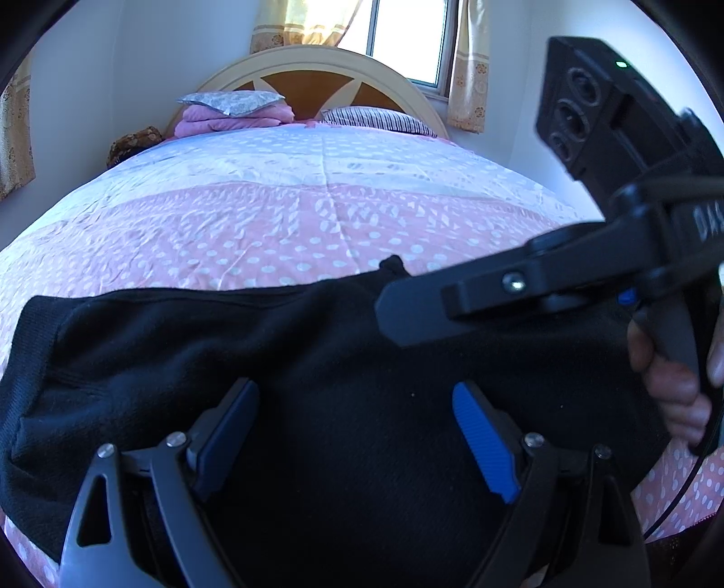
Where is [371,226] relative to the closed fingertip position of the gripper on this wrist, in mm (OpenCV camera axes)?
(16, -104, 100)

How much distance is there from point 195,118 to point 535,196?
1.395 meters

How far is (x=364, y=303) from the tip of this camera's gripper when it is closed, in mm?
37

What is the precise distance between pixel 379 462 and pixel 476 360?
0.206 ft

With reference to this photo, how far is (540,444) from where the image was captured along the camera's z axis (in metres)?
0.060

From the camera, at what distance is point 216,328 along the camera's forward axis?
11.5 cm

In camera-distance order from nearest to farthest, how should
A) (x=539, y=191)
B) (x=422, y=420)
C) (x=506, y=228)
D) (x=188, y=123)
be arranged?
1. (x=422, y=420)
2. (x=506, y=228)
3. (x=539, y=191)
4. (x=188, y=123)

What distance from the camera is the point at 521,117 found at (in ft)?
4.941

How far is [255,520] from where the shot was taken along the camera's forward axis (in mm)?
65

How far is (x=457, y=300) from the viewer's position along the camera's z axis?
0.066 metres

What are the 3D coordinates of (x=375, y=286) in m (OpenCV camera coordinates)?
(0.012, -0.011, 0.141)

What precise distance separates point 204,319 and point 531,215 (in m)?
0.441

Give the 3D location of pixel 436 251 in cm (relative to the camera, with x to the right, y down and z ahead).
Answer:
(6.3, -4.2, 20.0)

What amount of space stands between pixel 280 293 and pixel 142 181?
0.458 meters

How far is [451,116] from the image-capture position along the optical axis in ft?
4.873

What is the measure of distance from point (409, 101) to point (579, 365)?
1.893 m

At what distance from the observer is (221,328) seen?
4.57 inches

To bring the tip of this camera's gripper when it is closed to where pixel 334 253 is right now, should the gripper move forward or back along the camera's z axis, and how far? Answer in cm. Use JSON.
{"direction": "forward", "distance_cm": 6.4}

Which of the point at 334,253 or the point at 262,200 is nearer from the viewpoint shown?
the point at 334,253

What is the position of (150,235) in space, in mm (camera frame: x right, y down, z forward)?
(-196, -69, 208)

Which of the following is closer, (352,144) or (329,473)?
(329,473)

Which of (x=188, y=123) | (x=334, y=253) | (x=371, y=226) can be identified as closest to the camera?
(x=334, y=253)

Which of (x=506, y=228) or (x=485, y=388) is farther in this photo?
(x=506, y=228)

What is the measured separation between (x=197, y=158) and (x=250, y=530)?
24.88 inches

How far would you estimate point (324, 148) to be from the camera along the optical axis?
1.921ft

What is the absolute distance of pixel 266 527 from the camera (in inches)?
2.53

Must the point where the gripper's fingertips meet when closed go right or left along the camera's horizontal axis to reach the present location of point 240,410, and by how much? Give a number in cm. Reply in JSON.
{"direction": "left", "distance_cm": 3.9}
